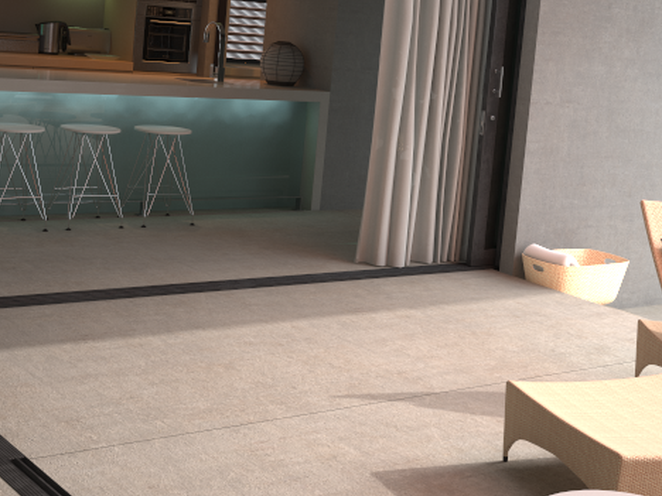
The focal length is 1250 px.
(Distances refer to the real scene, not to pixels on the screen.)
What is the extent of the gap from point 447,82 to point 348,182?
2.11m

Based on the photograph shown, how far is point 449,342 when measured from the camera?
6.14m

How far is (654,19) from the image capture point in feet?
26.5

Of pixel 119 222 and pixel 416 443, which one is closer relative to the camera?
pixel 416 443

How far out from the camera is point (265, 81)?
32.3 ft

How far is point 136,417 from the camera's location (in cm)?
481

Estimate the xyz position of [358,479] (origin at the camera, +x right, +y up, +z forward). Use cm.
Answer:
(10, -78, 434)

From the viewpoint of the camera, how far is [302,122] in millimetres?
9458

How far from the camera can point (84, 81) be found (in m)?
8.29

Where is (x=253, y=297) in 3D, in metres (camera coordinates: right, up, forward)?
(-0.40, -0.26, 6.76)

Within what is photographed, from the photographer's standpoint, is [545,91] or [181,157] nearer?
[545,91]

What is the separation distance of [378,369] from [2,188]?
3645mm

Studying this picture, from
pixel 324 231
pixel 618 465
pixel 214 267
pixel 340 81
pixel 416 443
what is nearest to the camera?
pixel 618 465

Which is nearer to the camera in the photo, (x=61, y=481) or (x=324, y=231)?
(x=61, y=481)

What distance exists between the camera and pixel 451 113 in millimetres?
7816

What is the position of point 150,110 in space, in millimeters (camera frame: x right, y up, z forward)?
(-1234, 949, 8746)

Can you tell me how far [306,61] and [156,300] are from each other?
3552 mm

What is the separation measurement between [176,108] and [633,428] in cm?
535

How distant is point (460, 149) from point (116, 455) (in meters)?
3.91

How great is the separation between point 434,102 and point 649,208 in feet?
7.54

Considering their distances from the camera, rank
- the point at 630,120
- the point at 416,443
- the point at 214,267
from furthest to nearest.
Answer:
the point at 630,120 > the point at 214,267 > the point at 416,443

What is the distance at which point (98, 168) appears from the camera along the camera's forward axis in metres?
8.63

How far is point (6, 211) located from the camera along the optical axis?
8338mm
